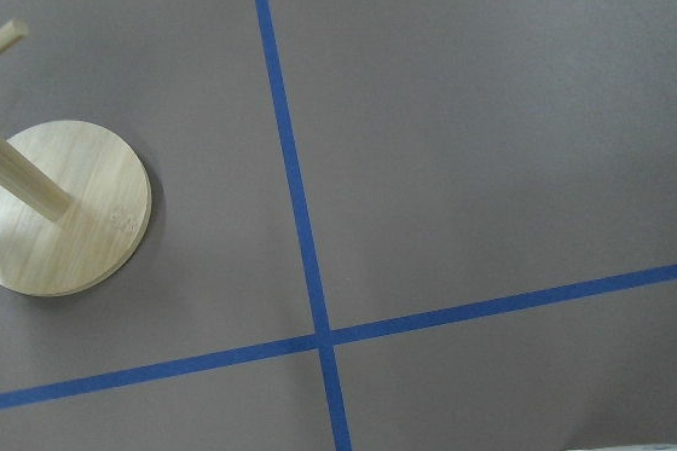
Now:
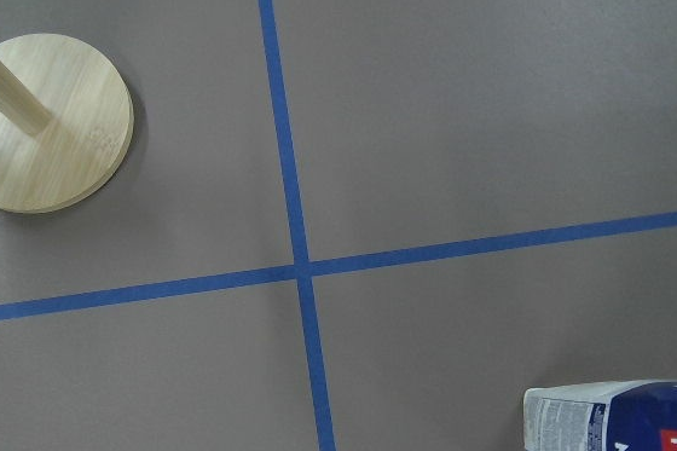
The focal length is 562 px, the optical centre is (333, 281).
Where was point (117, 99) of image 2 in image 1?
[135, 180]
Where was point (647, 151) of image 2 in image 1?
[665, 200]
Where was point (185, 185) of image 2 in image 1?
[203, 260]
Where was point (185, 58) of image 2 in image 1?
[199, 135]
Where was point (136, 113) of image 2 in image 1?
[153, 192]
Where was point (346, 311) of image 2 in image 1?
[369, 379]
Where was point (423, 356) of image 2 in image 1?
[451, 422]
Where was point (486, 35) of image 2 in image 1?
[493, 94]
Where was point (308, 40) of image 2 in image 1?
[318, 110]
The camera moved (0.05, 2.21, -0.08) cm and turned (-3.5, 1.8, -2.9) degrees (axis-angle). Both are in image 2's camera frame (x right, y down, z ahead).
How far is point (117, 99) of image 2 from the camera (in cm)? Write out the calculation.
Same point in image 1: (135, 180)
Lens distortion: small
With the camera's turn undone = (135, 180) rotated by (3.5, -1.8, 2.9) degrees = (118, 132)
Parallax in y = 132 - 99 = 33 px
Pixels from centre = 132 - 281 = -149 px
Depth = (focal length * move down - pixels from centre * move ahead) / parallax = (562 * 2.21 - (-149) * (-0.08)) / 33 = (1242.02 - 11.92) / 33 = 1230.1 / 33 = 37.3 cm
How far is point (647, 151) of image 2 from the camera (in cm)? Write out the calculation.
Same point in image 1: (665, 200)
Lens distortion: small
With the camera's turn undone = (665, 200) rotated by (3.5, -1.8, 2.9) degrees = (649, 183)
Parallax in y = 183 - 151 = 32 px
Pixels from centre = 183 - 281 = -98 px
Depth = (focal length * move down - pixels from centre * move ahead) / parallax = (562 * 2.21 - (-98) * (-0.08)) / 32 = (1242.02 - 7.84) / 32 = 1234.18 / 32 = 38.6 cm
